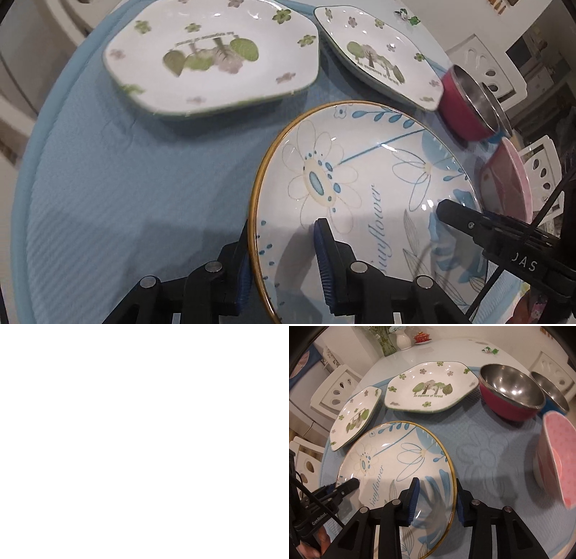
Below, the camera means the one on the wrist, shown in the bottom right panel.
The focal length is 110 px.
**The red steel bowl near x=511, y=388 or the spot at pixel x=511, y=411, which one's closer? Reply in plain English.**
Looking at the spot at pixel x=511, y=411 and the red steel bowl near x=511, y=388, what sits nearer the lens is the spot at pixel x=511, y=411.

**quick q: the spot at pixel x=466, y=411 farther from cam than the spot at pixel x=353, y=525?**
yes

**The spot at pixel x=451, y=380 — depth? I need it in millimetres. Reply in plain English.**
The estimated depth of the spot at pixel x=451, y=380 from the camera is 204 mm.

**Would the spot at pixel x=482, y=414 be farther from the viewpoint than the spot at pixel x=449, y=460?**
yes

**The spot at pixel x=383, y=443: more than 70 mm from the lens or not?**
yes

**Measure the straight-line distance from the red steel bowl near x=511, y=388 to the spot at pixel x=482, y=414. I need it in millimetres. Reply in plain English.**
The red steel bowl near x=511, y=388 and the spot at pixel x=482, y=414 are 85 mm apart.

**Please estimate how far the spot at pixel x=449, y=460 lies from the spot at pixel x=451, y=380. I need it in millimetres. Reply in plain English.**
The estimated distance from the spot at pixel x=451, y=380 to the spot at pixel x=449, y=460 is 194 mm.

